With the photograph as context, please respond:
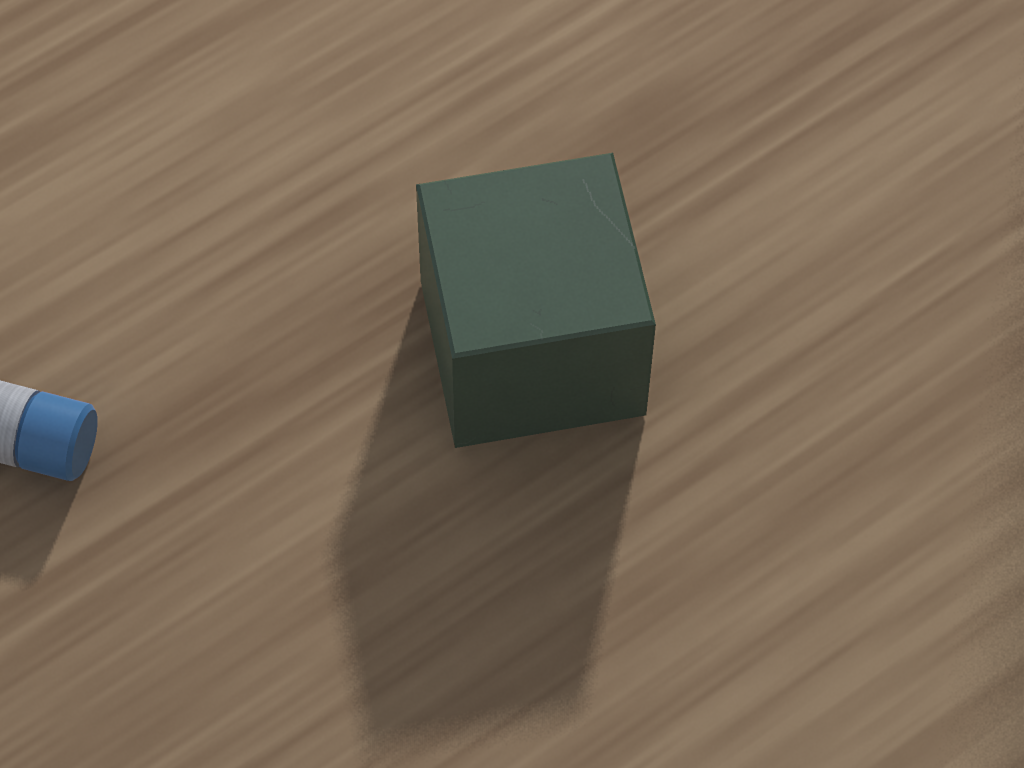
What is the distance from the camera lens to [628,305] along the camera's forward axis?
1.782 ft

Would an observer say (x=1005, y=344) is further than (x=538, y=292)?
Yes

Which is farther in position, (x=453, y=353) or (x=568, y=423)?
(x=568, y=423)

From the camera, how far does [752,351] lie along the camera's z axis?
1.918 ft

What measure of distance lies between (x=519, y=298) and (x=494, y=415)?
3.1 centimetres

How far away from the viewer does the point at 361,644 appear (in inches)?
21.78

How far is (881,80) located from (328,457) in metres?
0.153

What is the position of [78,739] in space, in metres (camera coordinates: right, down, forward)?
(-0.085, 0.070, 0.543)

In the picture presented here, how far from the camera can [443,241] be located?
1.803ft

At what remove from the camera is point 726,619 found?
55.6 centimetres

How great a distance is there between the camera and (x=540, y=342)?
1.771 feet

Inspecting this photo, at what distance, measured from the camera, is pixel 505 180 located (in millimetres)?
556

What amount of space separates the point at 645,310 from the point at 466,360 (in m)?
0.037

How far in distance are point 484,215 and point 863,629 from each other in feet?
0.370

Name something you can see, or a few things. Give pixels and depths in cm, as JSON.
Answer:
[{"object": "block", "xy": [535, 299], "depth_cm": 54.4}]

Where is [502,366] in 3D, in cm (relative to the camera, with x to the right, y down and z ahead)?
(-0.2, -0.3, 54.5)

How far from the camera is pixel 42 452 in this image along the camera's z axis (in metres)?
0.558
